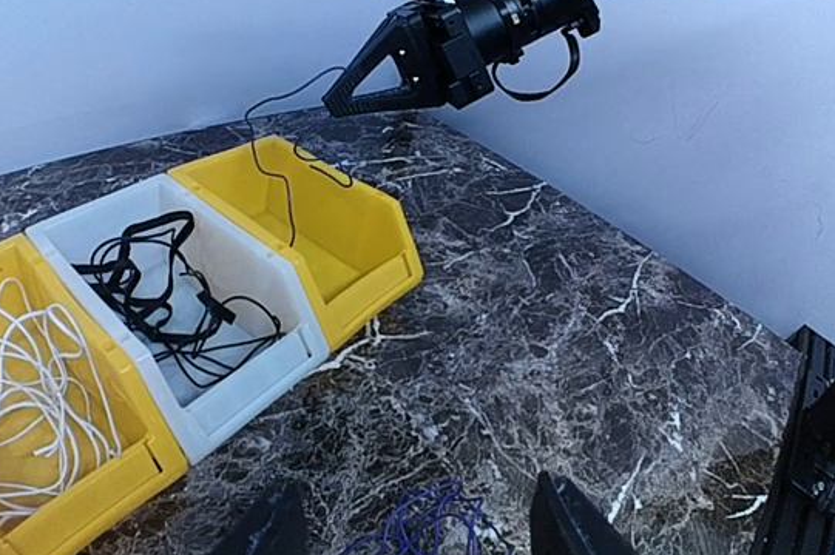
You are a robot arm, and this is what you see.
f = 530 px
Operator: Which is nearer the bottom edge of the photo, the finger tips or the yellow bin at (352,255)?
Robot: the finger tips
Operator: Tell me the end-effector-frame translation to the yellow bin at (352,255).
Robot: left by 5.1 cm, down by 11.8 cm, forward by 34.0 cm
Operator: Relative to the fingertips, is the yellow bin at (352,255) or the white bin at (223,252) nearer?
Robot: white bin
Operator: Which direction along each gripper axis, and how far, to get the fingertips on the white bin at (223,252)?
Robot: left by 12.8 cm, down by 6.8 cm, forward by 24.4 cm
